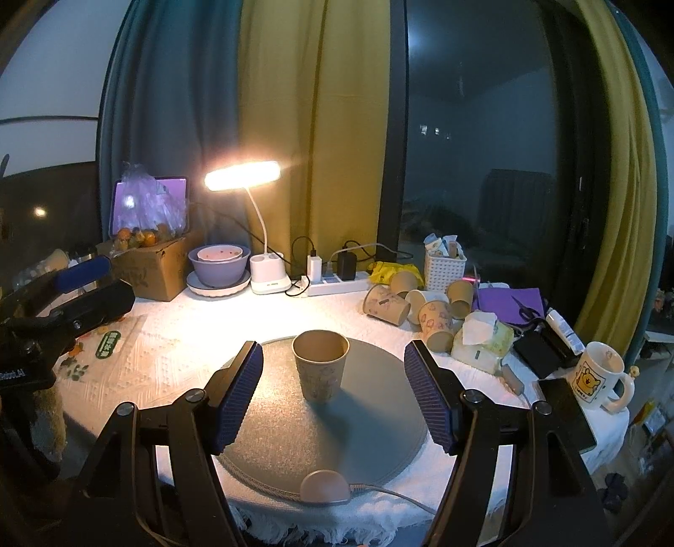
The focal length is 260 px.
**Tell me the distance between the camera and the spot at [255, 483]. Use centimeters.**
20.2 cm

**Tell me how far into the scene the spot at [239, 115] sits, measured from the camera. Use centimeters.**
51.4 cm

**Need depth of the spot at [512, 120] from the camera. Use centimeters.**
65.3 cm

**Compute the depth of the spot at [209, 207] in camera coordinates. Use centimeters.**
67.3 cm

**Distance of the spot at [512, 120] relative to the spot at [209, 207] in centimeters?**
108.3 cm

**Range to the spot at [306, 479] in centimeters?**
20.6 cm

**Camera distance of the spot at [252, 256] in centimeters?**
66.4 cm

**What's the camera's distance to the spot at [302, 307] in centimeters?**
58.7 cm

